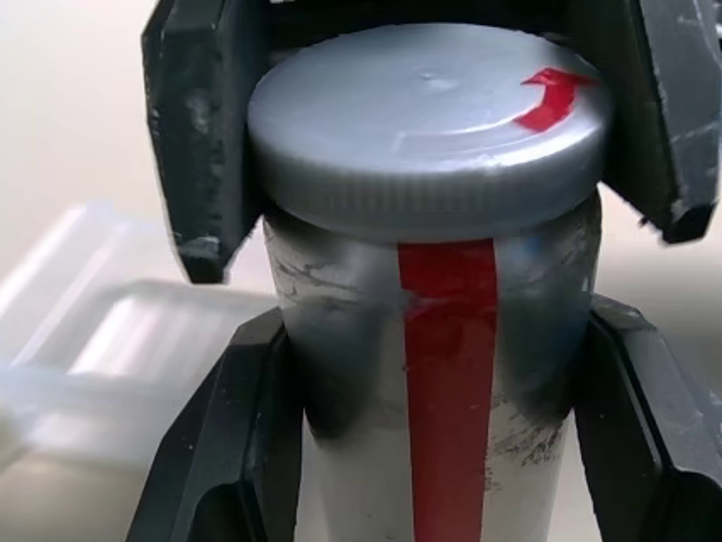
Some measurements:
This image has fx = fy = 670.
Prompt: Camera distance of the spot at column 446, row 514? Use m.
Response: The depth is 0.108 m.

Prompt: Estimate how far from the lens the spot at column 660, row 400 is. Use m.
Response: Roughly 0.087 m from the viewpoint.

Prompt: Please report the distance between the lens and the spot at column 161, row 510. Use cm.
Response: The spot at column 161, row 510 sits about 7.7 cm away.

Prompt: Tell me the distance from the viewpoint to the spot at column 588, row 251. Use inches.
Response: That's 3.7 in.

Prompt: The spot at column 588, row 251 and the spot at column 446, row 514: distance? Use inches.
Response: 1.9 in

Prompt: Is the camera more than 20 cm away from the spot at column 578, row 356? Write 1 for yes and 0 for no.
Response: 0

